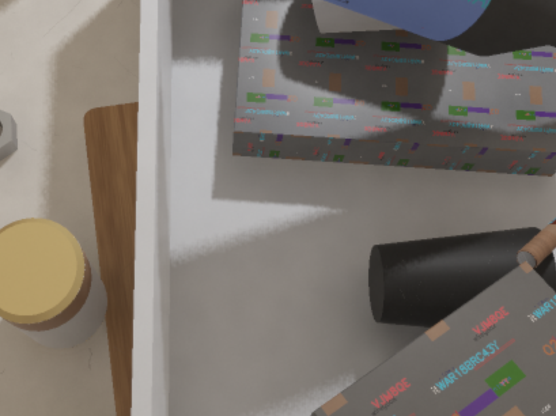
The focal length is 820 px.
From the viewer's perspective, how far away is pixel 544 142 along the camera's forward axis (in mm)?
617

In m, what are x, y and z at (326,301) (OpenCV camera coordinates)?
(0.036, 0.069, 0.621)

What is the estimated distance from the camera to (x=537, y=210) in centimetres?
65.4

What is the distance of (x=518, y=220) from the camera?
2.134 feet

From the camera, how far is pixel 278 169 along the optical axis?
2.128ft

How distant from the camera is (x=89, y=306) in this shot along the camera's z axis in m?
0.537

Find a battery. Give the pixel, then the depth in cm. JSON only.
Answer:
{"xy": [545, 241], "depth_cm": 55.0}

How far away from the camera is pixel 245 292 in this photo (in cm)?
61.8

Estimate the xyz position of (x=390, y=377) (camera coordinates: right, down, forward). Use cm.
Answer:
(6.1, 9.3, 46.1)

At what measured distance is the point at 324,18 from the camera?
0.587 metres

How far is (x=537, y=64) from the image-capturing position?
636 millimetres
